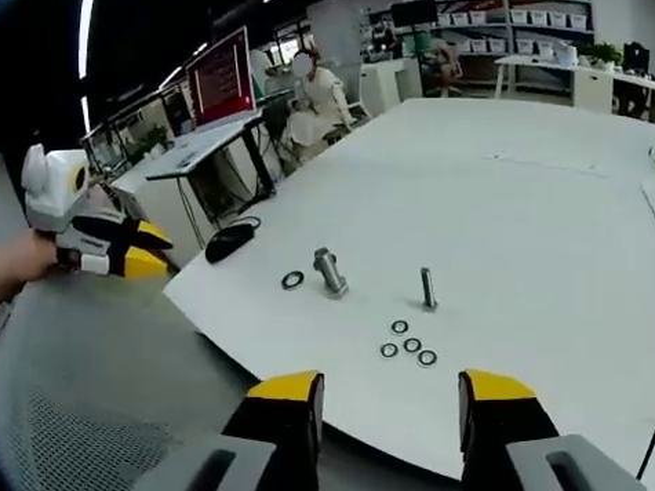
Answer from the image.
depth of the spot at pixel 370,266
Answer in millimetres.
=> 395 mm.
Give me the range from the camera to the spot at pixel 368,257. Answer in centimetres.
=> 41.0 cm.
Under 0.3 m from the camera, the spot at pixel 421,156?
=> No.
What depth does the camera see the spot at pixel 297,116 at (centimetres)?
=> 252.1 cm.
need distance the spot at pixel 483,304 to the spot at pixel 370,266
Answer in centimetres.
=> 16.1 cm.
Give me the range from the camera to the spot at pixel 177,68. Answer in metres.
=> 4.175 m.
